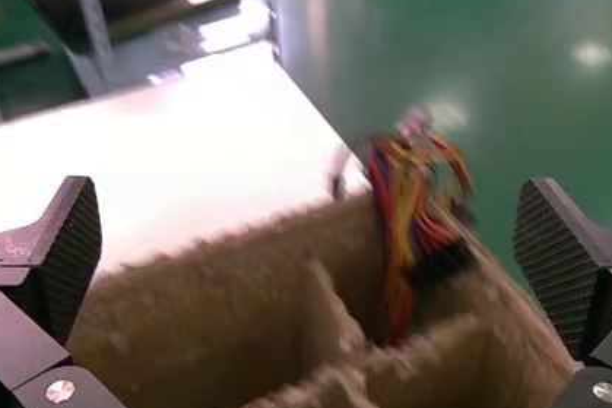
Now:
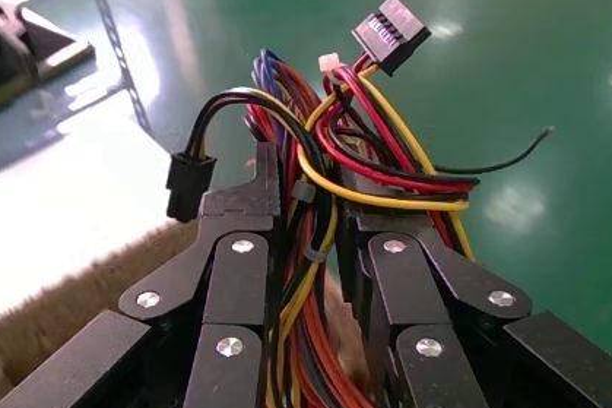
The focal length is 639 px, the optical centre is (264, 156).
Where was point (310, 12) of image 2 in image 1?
[469, 3]
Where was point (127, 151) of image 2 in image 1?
[270, 97]
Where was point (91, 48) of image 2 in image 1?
out of view
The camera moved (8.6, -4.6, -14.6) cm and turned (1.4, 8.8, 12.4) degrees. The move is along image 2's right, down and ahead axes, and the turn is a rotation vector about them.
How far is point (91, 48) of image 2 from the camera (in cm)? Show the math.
In image 1: out of view, so can't triangulate
Depth ≈ 210.4 cm
